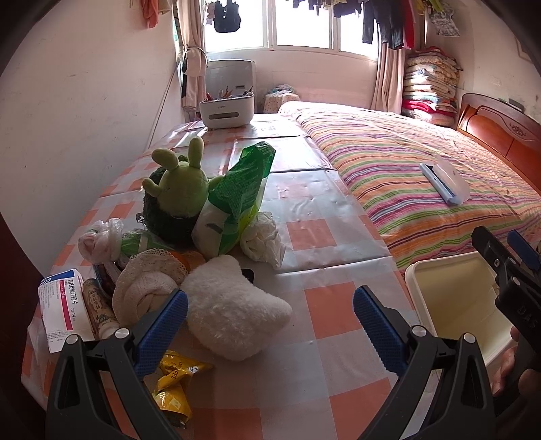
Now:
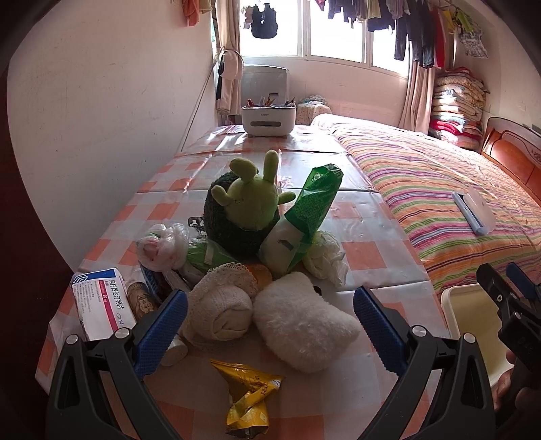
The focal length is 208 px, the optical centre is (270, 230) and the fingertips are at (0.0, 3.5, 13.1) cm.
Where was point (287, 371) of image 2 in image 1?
[216, 359]
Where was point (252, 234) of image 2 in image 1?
[184, 221]
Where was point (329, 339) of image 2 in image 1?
[248, 323]
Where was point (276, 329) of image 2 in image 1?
[193, 312]
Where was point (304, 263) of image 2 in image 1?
[240, 246]
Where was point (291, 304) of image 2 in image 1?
[207, 287]
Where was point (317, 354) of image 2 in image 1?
[234, 340]
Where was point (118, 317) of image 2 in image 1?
[71, 311]
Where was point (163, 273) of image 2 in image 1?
[105, 266]
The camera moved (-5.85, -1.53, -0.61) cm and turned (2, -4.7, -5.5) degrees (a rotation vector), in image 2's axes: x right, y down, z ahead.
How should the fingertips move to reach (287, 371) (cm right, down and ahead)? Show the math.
Match in image 1: (216, 359)
Lens distortion: too large to triangulate
Estimated depth: about 15.8 cm
Right of the camera: about 1.6 cm
Down from the camera: about 12.9 cm
Offset = (right, down, depth) - fingertips = (1.6, 12.9, 15.8) - (0.0, 3.5, 13.1) = (1.6, 9.4, 2.7) cm
Between the fingers? no
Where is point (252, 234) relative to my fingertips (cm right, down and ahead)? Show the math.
Match in image 1: (184, 221)
Lens distortion: too large to triangulate
Estimated depth: about 23.8 cm
Right of the camera = (x - centre x) * depth / focal length = (252 - 270) * 23.8 / 208 = -2.1 cm
Down from the camera = (y - centre y) * depth / focal length = (234 - 230) * 23.8 / 208 = 0.5 cm
Offset = (right, down, depth) - fingertips = (-2.1, 0.5, 23.8) - (0.0, 3.5, 13.1) = (-2.1, -3.0, 10.7) cm
Between the fingers? no
